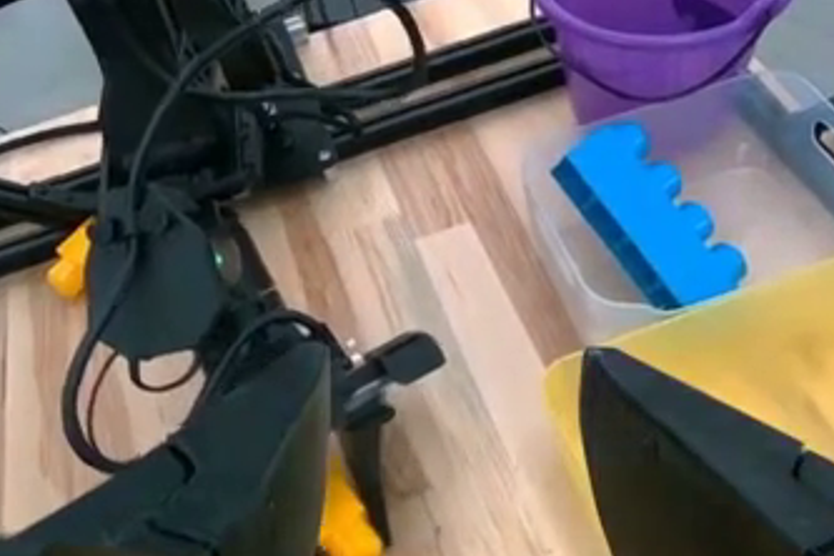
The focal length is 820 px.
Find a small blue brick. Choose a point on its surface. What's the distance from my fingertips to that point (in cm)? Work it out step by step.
Where the fingertips would meet: pixel (460, 376), depth ~ 10.9 cm
Small blue brick: pixel (622, 189), depth ~ 51.8 cm
Ahead = object depth - fingertip depth = 51.8 - 10.9 = 40.9 cm
Right of the fingertips ~ 14.3 cm
Down from the fingertips ~ -5.0 cm
Straight-line distance = sqrt(ahead**2 + right**2 + down**2) = sqrt(40.9**2 + 14.3**2 + (-5.0)**2) = 43.6 cm
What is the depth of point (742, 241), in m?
0.548
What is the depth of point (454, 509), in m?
0.466
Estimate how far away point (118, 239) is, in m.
0.365
